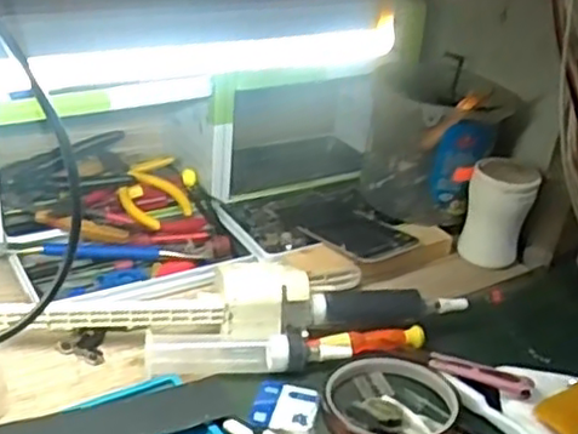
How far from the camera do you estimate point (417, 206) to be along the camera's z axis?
68.0 cm

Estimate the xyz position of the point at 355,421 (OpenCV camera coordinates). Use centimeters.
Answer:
(4.0, 12.4, 46.9)

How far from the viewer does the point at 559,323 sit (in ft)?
1.96

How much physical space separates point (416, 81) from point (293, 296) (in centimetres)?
29.7

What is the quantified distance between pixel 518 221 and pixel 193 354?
0.31m

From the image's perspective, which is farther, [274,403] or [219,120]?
[219,120]

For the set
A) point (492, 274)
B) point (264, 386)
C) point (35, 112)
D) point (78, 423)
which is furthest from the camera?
point (492, 274)

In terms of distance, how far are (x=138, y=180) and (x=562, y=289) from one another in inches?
14.78

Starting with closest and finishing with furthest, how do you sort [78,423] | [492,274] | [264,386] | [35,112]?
[78,423] < [264,386] < [35,112] < [492,274]

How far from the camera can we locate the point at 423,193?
672 mm

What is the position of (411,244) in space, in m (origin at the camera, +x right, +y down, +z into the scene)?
(0.102, 0.023, 0.646)

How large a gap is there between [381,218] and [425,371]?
21.6 centimetres

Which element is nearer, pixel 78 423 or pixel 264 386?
pixel 78 423

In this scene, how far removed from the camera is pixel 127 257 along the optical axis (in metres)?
0.60

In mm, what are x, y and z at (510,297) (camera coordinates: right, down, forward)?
(175, 64, 613)

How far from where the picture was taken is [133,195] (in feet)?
2.18

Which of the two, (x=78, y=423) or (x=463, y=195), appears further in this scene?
(x=463, y=195)

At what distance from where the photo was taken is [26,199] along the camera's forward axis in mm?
643

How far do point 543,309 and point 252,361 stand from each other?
0.800 feet

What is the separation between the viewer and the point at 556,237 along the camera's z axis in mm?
653

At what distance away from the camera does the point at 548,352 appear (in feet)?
1.86

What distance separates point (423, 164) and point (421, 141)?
2.1 centimetres

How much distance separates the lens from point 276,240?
2.152 feet
